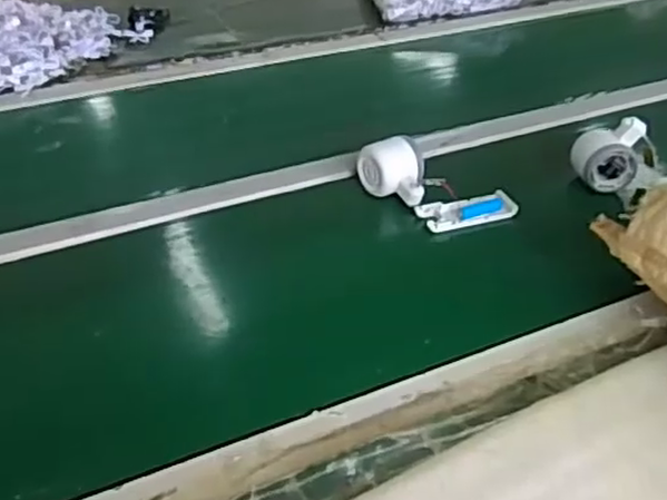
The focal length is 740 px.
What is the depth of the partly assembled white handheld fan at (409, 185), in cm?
79.8
